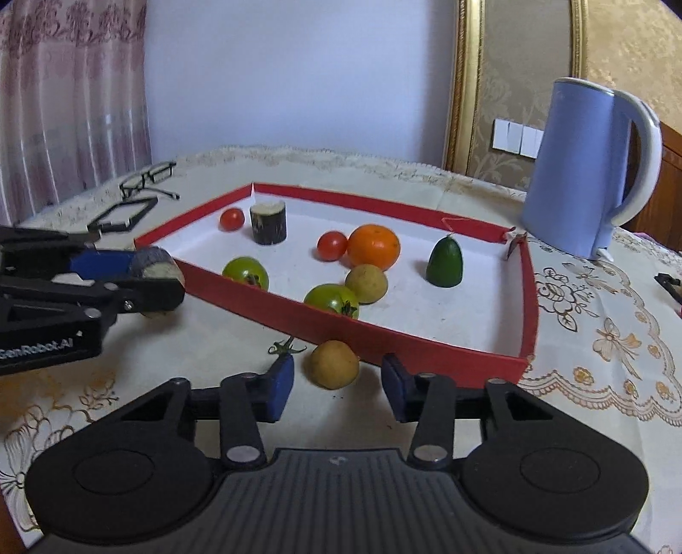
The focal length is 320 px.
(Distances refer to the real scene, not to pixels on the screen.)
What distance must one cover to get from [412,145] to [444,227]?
74.7 cm

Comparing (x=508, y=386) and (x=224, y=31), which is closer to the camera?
(x=508, y=386)

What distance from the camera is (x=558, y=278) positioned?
0.276m

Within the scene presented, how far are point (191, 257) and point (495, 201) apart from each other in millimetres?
464

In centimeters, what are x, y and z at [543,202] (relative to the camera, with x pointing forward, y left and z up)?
(34.9, -27.4, 10.9)

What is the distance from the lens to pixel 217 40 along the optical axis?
86.0cm

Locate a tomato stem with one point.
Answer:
(284,348)

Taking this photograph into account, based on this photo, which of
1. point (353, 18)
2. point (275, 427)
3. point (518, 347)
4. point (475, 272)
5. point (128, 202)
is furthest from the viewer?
point (353, 18)

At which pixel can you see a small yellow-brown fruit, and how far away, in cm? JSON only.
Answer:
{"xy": [333, 365], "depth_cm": 15.9}

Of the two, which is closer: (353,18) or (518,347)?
(518,347)

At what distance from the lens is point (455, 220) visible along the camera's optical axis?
301 mm

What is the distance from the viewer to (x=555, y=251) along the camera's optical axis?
33.7 centimetres

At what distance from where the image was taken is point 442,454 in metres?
0.056

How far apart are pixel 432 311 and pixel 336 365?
0.101m

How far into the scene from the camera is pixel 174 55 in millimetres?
911

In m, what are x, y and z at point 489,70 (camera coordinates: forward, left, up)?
(0.667, -0.424, 0.596)

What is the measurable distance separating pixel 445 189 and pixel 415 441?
515 millimetres

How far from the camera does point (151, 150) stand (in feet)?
3.836

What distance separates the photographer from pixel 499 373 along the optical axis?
0.143 meters
